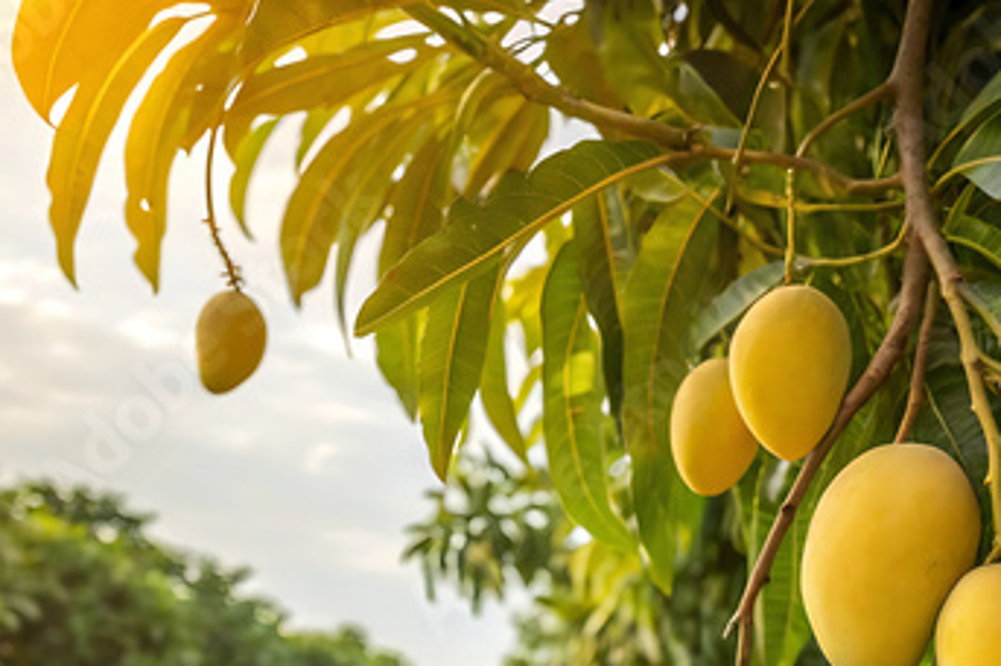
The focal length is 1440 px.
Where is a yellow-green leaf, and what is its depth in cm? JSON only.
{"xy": [94, 135], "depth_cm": 85.8}
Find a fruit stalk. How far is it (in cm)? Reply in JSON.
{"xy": [815, 465], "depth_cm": 64.6}
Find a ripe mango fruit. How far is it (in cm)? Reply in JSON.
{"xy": [888, 559], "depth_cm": 59.7}
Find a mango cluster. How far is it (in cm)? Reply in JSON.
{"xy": [941, 597], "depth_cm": 60.3}
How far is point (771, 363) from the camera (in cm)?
67.0
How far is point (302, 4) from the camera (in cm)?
75.8
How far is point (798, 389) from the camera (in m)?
0.666
